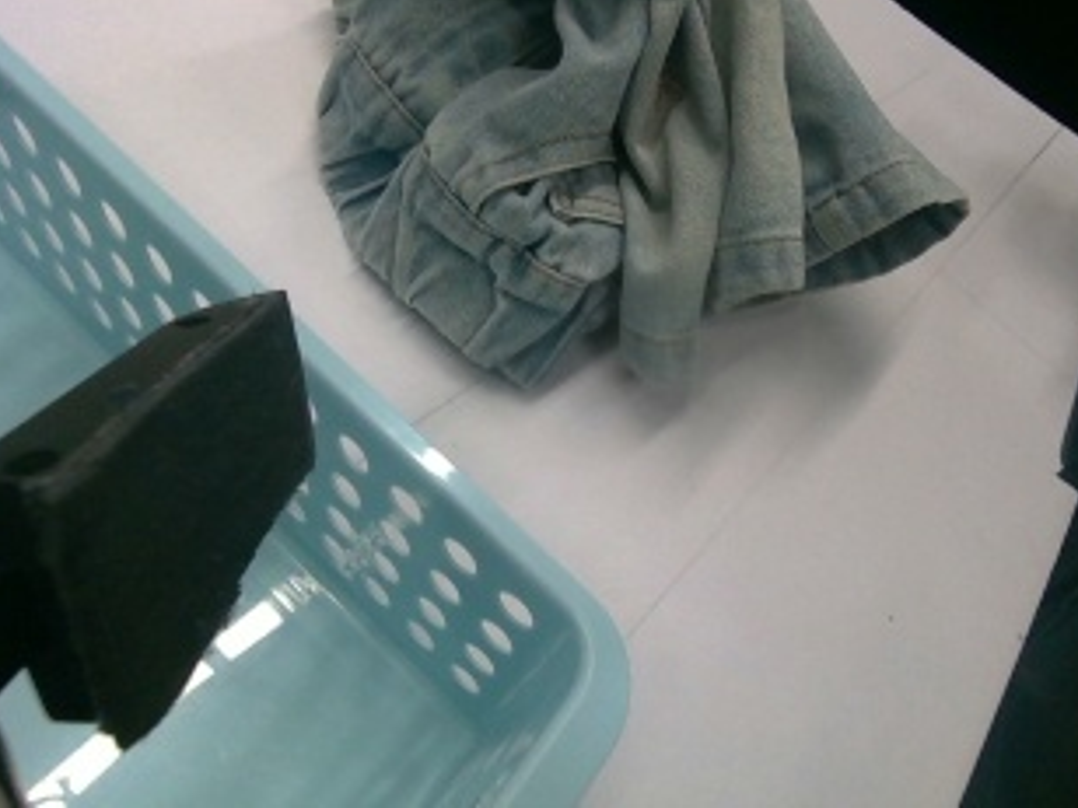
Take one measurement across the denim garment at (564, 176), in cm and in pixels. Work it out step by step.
Actual size ≈ 21.9 cm
Endpoints: (323, 176), (943, 176)
Apparent size = 943 − 323 = 620 px
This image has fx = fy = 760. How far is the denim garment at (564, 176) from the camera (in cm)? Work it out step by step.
Distance = focal length × actual size / apparent size = 760 × 21.9 / 620 = 26.8 cm
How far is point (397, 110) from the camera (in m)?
0.26
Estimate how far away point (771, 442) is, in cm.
28.2
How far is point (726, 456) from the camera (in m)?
0.27
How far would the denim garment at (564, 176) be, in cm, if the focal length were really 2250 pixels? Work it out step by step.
Distance = focal length × actual size / apparent size = 2250 × 21.9 / 620 = 79.5 cm
